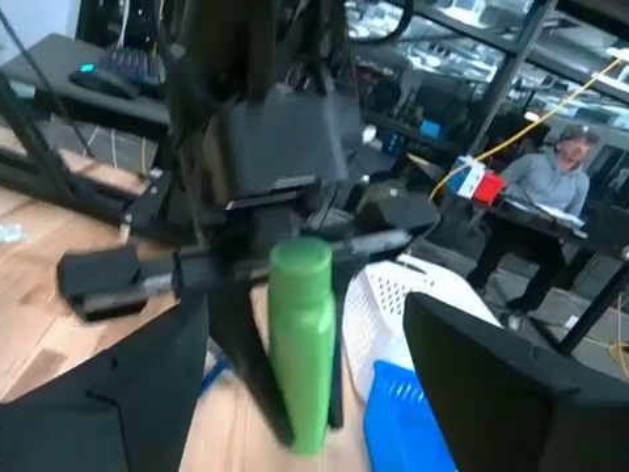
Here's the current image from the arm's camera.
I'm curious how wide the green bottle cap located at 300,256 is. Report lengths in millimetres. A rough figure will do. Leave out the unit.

21

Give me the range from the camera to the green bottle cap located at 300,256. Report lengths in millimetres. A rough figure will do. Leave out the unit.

153

